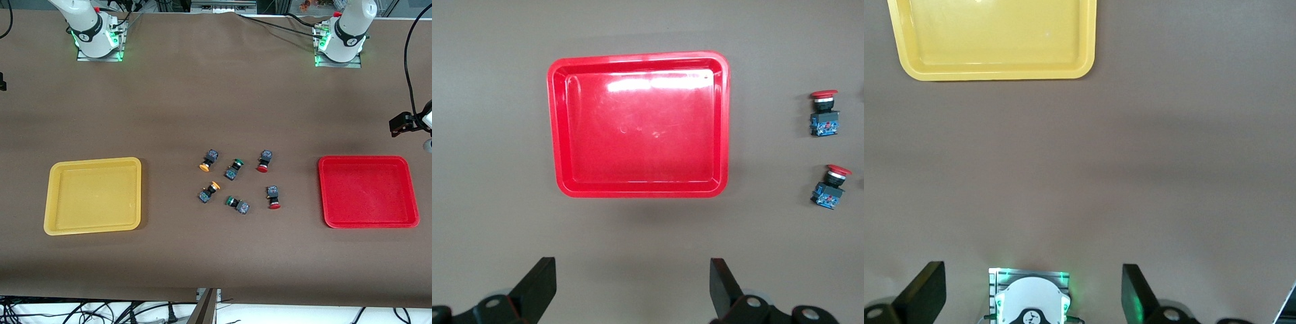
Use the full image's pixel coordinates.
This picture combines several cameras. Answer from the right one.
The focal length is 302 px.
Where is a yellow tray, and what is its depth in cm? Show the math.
Position in the image: (992, 26)
Opposite edges: (893, 26), (1096, 26)
Span in pixels = 1096 − 893 = 203 px
True span ≈ 33.5 cm
Depth = focal length × true span / span in pixels = 302 × 33.5 / 203 = 49.8 cm
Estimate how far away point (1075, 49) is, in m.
0.533
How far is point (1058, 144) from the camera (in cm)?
60.4
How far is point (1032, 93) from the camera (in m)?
0.564
